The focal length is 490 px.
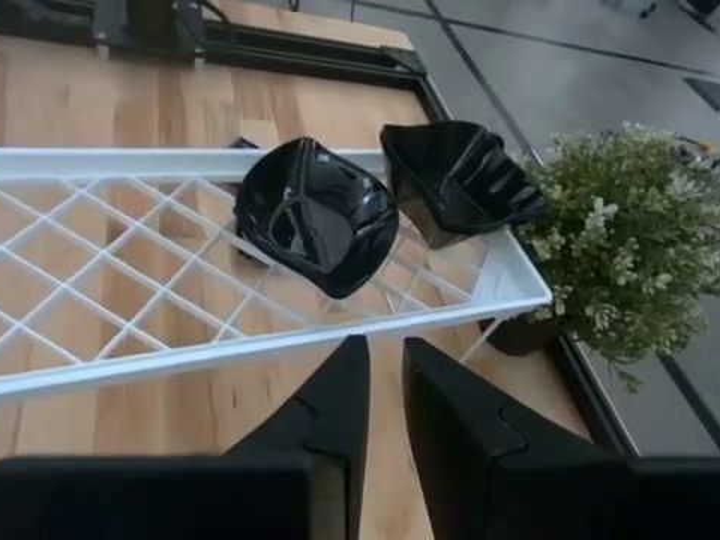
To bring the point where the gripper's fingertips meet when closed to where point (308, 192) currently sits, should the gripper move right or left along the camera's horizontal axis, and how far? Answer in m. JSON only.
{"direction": "left", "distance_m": 0.035}

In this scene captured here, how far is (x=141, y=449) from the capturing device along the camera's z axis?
0.316m

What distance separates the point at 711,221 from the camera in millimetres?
320

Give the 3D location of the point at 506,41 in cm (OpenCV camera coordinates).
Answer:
(92.7, -145.4, 310.4)

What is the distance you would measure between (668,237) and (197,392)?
340mm

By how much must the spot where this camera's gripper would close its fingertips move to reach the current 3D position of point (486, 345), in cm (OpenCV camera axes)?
(11.5, 5.4, 36.2)

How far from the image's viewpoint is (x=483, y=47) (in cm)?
295.4

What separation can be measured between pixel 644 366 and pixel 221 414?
1848 mm

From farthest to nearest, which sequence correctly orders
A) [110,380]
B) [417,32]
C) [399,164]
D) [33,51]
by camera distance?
[417,32] → [33,51] → [399,164] → [110,380]

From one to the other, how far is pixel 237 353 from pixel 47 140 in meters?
0.364

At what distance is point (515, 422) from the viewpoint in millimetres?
67

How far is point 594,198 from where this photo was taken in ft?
1.086

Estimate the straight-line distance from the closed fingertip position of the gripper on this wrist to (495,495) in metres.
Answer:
0.052

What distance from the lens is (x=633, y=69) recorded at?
11.497 ft

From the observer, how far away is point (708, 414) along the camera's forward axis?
1.742 metres

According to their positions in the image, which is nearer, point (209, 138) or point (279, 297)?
point (279, 297)

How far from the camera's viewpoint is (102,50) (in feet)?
1.758

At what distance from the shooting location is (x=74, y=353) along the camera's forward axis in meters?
0.338

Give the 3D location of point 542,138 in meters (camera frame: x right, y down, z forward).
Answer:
(0.922, -0.666, 2.488)

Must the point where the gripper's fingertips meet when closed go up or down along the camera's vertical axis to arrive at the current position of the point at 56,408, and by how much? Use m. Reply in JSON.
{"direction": "down", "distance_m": 0.073}

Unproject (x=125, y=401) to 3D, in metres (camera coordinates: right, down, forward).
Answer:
(-0.163, 0.091, 0.330)

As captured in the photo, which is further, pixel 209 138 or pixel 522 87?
pixel 522 87

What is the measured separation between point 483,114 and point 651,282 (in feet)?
7.796

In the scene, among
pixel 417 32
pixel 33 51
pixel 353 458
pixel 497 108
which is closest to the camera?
pixel 353 458

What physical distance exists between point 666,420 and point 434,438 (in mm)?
1948

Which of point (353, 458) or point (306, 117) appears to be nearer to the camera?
point (353, 458)

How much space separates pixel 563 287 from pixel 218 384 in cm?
25.9
